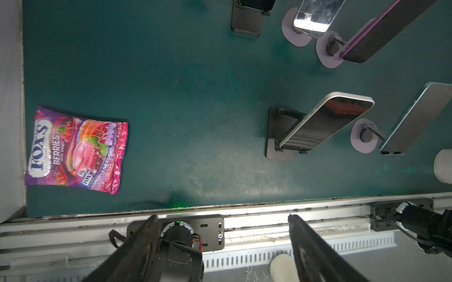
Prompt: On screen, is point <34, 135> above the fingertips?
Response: Yes.

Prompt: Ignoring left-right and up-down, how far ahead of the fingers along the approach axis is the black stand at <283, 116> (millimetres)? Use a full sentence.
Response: The black stand at <283, 116> lies ahead of the gripper tips, along the gripper axis, by 287 millimetres.

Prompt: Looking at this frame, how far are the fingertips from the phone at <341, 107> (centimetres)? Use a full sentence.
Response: The separation between the fingertips and the phone at <341, 107> measures 22.4 centimetres.

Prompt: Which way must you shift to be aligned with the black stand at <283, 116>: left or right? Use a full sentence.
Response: Measured against the claw, the black stand at <283, 116> lies right.

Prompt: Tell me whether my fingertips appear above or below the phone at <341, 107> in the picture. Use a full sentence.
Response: The fingertips appear below the phone at <341, 107> in the picture.

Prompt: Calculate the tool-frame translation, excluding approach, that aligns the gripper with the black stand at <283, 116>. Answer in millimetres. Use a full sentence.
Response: To center the black stand at <283, 116> on the tool axis, the gripper moves 145 millimetres to the right and 43 millimetres down.

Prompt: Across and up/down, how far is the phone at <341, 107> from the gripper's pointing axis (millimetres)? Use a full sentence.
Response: The alignment correction needed for the phone at <341, 107> in the gripper frame is 166 millimetres to the right and 22 millimetres up.

